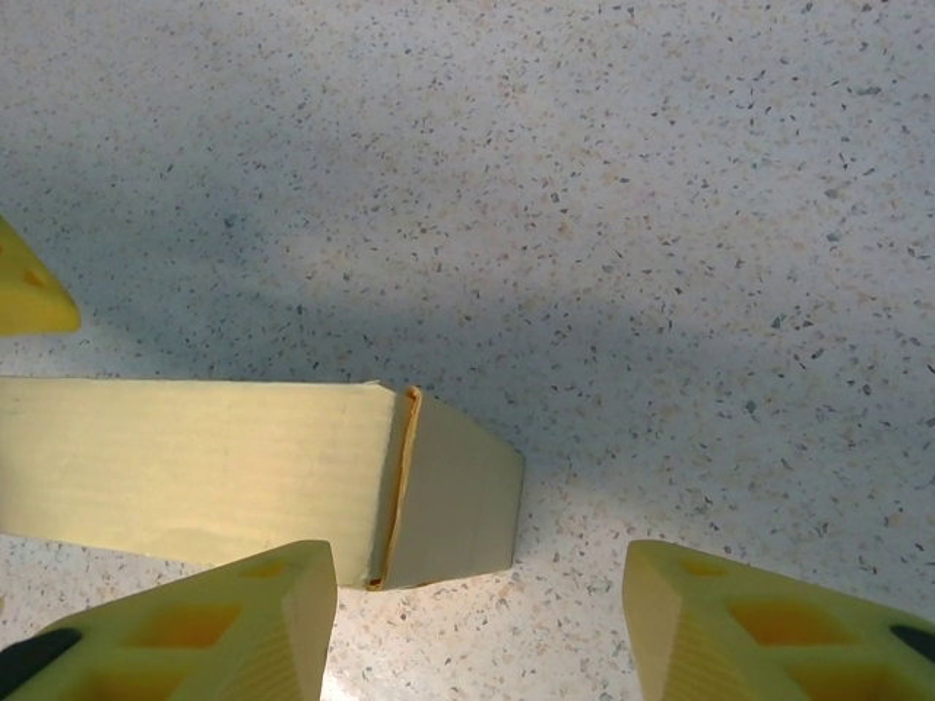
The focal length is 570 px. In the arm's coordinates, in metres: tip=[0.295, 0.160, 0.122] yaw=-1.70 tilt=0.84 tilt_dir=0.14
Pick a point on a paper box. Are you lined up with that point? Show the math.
Paper box: at (209, 473)
Where the gripper would land, going straight down: (572, 562)
Gap right in the picture ≈ -0.065 m
Gap up in the picture ≈ 0.020 m
Picture right, in the arm's axes = (cos(yaw), sin(yaw)) = (cos(-1.70), sin(-1.70)) = (-0.129, -0.992)
Picture up, in the arm's axes = (-sin(yaw), cos(yaw)) = (0.992, -0.129)
Move = gap right × picture right + gap up × picture up = -0.065 × (-0.129, -0.992) + 0.020 × (0.992, -0.129) = (0.028, 0.062) m
Goal = tip + move = (0.295, 0.160) + (0.028, 0.062) = (0.323, 0.222) m
Length of the move = √(0.028² + 0.062²) = 0.068 m
Lined up (within 0.02 m)? 0.068 ≥ 0.02, so no
